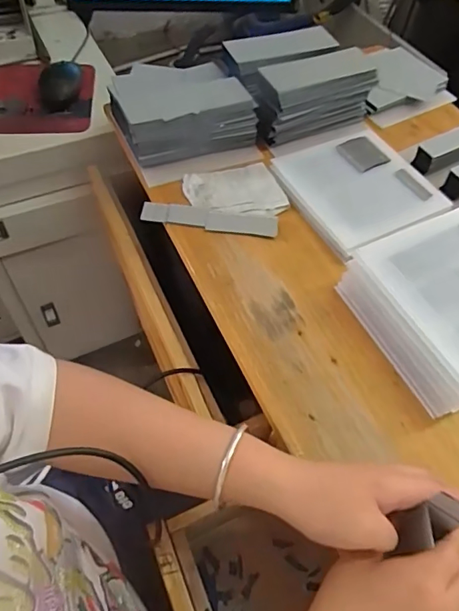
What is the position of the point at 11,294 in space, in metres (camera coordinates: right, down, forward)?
(-0.397, -0.024, 0.883)

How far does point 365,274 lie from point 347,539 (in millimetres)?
226

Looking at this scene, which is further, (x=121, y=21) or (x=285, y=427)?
(x=121, y=21)

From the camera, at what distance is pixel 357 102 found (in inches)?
25.78

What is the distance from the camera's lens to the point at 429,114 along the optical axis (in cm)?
71.9

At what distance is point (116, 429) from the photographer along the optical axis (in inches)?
13.57

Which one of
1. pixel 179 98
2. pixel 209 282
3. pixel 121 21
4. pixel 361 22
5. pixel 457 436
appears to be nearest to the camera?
pixel 457 436

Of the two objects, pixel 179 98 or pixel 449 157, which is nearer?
pixel 179 98

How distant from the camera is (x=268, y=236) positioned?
54.4cm

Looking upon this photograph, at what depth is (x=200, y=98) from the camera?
1.863 feet

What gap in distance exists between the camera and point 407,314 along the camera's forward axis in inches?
16.91

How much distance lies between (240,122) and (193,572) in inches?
19.10

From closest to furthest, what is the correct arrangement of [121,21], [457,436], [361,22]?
1. [457,436]
2. [361,22]
3. [121,21]

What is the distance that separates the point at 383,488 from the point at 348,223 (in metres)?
0.313

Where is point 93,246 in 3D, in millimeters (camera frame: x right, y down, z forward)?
(-248, -110, 877)

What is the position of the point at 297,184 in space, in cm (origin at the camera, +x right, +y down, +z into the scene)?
(8.2, -14.6, 56.6)

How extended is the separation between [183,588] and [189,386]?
18.3 centimetres

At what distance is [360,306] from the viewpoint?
48.1cm

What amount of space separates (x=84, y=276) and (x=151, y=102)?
1.493 ft

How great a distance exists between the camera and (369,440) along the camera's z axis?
436mm

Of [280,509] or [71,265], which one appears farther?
[71,265]

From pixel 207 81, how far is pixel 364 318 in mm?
356

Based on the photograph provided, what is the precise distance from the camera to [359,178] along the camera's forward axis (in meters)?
0.585
